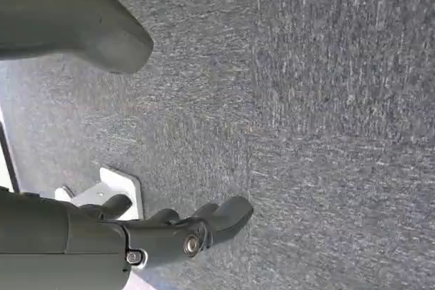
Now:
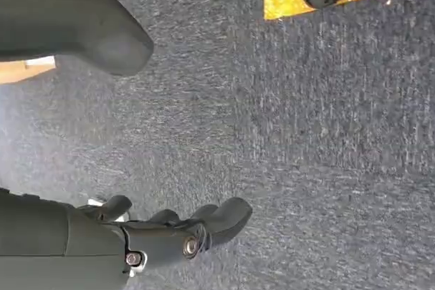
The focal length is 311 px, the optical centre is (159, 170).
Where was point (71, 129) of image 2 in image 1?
[83, 97]
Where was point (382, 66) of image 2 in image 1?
[423, 25]
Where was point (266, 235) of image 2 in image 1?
[280, 207]
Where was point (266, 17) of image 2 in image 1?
out of view
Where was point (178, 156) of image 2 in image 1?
[193, 124]
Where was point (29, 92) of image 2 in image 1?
[41, 57]
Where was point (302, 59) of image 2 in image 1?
[333, 18]
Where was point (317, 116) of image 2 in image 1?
[344, 82]
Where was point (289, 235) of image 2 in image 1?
[304, 207]
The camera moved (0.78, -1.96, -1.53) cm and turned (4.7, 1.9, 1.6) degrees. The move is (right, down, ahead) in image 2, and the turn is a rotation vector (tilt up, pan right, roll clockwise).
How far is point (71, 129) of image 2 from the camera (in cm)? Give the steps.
In image 1: (83, 97)
Lens distortion: small
Corrected for the turn = (83, 97) rotated by (-4.7, -1.9, -1.6) degrees = (72, 125)
Disparity in y = 125 - 129 = -4 px, too small to triangulate
Depth by eye: about 139.0 cm
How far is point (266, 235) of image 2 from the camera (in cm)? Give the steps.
In image 1: (280, 207)
Lens distortion: small
Corrected for the turn = (280, 207) rotated by (-4.7, -1.9, -1.6) degrees = (271, 229)
Disparity in y = 229 - 235 = -6 px, too small to triangulate
Depth by eye: about 79.4 cm
